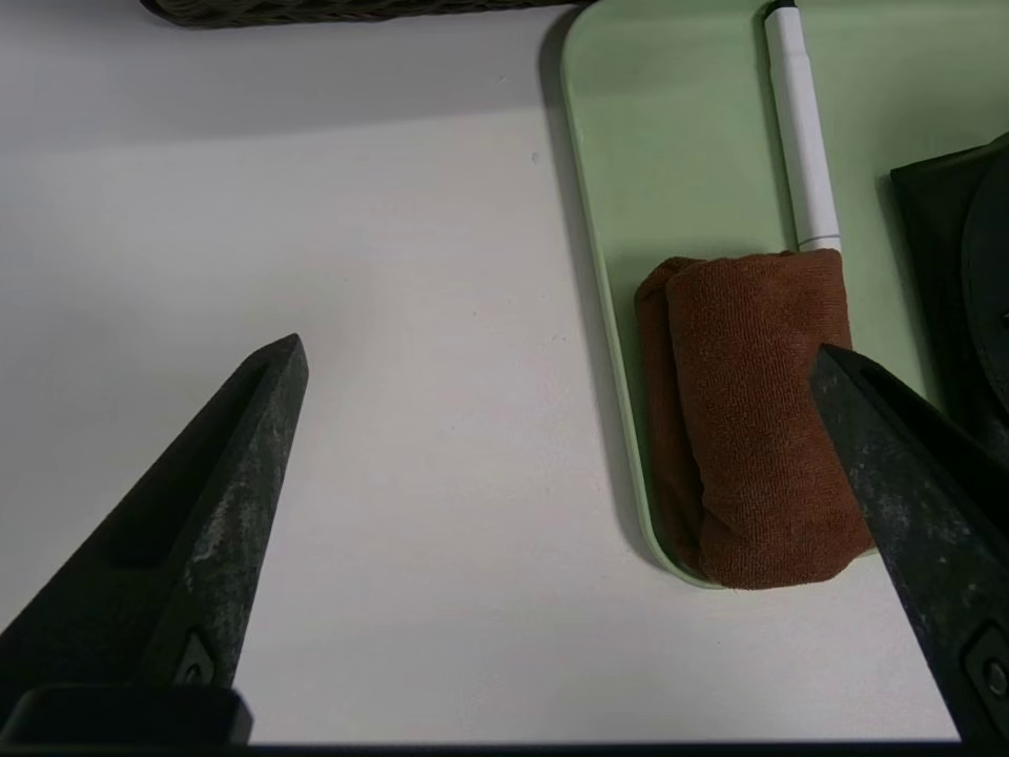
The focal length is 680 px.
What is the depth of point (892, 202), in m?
0.332
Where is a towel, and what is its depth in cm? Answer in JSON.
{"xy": [756, 421], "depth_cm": 24.9}
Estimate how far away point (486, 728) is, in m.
0.277
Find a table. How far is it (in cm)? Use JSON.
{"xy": [252, 264], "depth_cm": 27.9}
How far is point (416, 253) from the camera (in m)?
0.292
